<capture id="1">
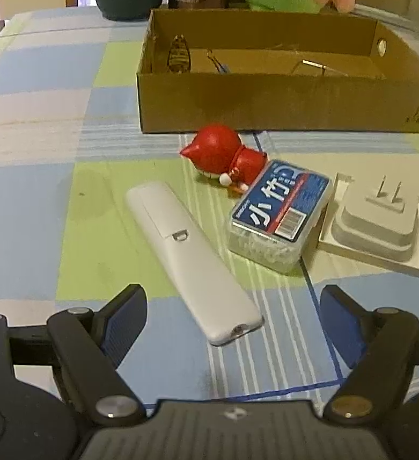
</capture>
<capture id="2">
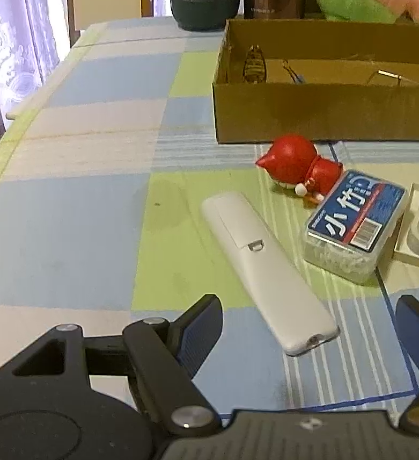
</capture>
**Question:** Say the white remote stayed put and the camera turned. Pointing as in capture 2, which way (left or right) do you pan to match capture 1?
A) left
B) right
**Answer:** B) right

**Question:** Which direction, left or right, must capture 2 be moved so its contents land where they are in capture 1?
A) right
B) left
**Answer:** B) left

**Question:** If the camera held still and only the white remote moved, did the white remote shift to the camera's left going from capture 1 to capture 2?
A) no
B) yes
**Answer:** A) no

